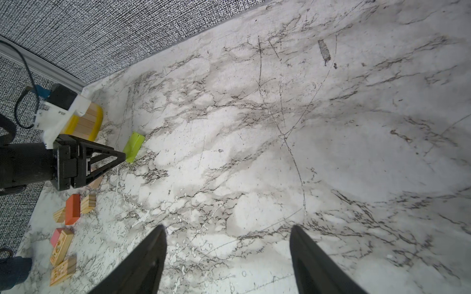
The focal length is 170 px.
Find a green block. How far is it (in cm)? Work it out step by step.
Pixel: (136, 140)
Opposite edges: (125, 160), (139, 134)
Size in pixels = sqrt((139 - 125)^2 + (160 - 134)^2) = 30 px
Real size ≈ 6.2 cm
Depth = focal length * real size / size in pixels = 170 * 6.2 / 30 = 35.1 cm
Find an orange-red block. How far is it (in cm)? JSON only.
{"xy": [72, 203], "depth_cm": 39.4}
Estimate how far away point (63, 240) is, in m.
0.365
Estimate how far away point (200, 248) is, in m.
0.231
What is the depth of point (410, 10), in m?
0.203
